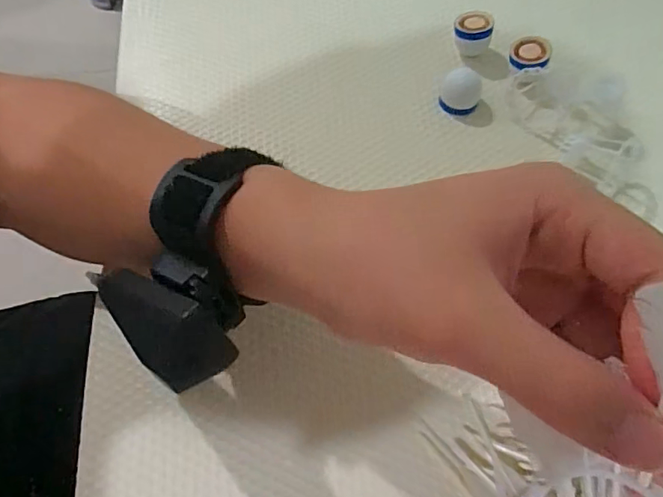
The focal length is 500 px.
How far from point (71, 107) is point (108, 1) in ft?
4.811

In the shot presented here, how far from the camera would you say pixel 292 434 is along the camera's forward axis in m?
0.255

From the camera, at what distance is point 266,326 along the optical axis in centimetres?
27.7

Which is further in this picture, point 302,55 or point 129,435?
point 302,55

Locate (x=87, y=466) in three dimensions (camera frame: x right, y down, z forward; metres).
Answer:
(-0.135, 0.122, 0.280)

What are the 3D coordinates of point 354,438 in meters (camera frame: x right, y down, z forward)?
(0.012, 0.096, 0.252)

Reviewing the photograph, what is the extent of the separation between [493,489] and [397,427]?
5.2 cm

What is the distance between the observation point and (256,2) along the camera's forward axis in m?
1.373

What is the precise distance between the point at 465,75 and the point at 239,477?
0.925ft

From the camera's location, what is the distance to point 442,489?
237 millimetres

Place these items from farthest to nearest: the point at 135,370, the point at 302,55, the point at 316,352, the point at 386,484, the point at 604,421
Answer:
the point at 302,55
the point at 135,370
the point at 316,352
the point at 386,484
the point at 604,421

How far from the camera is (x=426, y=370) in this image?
0.868ft

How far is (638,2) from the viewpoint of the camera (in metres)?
0.383

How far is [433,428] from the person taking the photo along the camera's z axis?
0.824 ft

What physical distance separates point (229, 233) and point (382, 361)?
0.117 metres

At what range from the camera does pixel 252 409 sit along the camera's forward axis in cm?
26.1

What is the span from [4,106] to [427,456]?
289 mm

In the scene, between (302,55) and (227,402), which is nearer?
(227,402)

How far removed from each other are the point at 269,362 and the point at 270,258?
97 mm

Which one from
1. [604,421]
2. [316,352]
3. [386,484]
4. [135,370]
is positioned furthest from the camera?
[135,370]

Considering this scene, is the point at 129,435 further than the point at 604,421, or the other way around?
the point at 129,435

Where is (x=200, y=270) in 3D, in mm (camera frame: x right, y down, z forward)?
(-55, 9, 211)

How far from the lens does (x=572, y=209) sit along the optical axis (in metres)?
0.151
